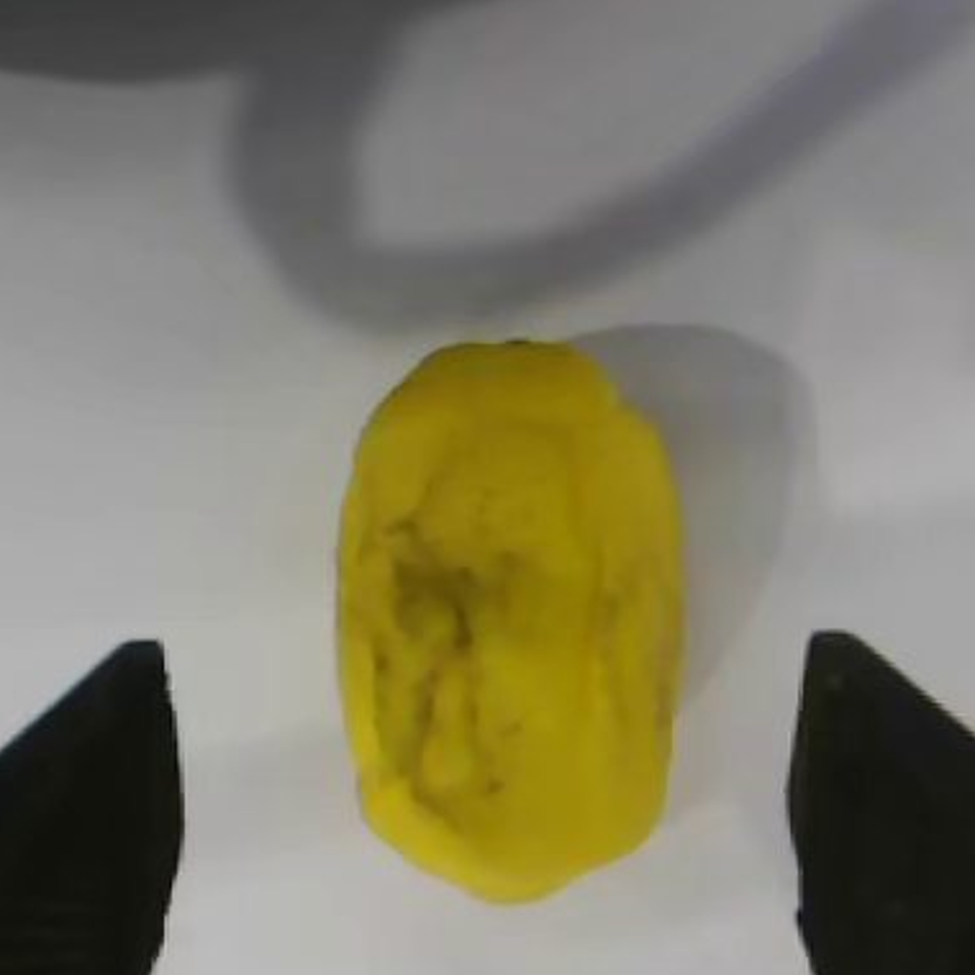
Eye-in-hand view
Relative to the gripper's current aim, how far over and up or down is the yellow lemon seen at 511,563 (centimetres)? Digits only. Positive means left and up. -0.4, 0.2
